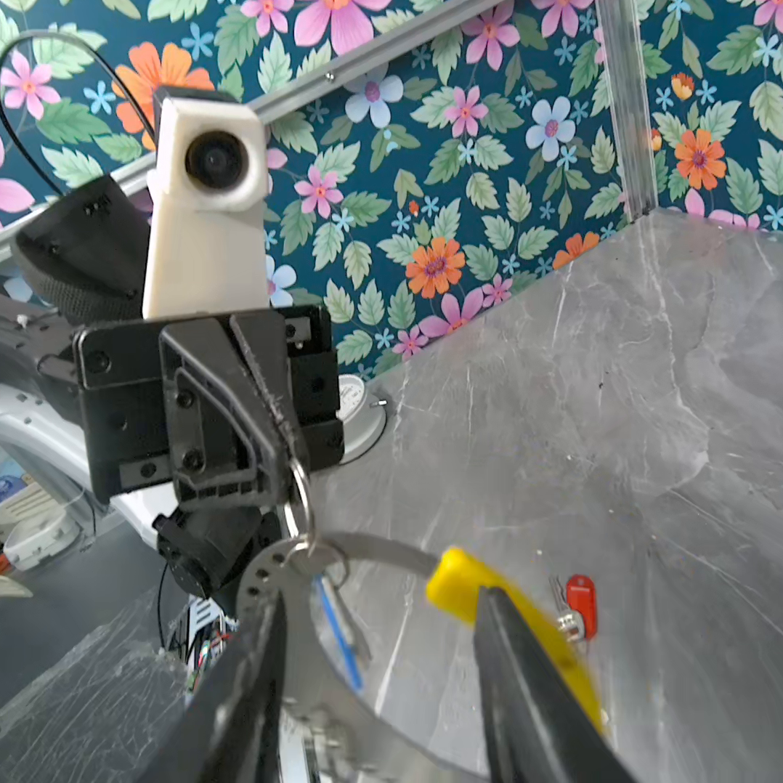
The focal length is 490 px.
Measured at the fingertips, my distance to the small red-tagged key located at (579, 601) is 36.9 cm.
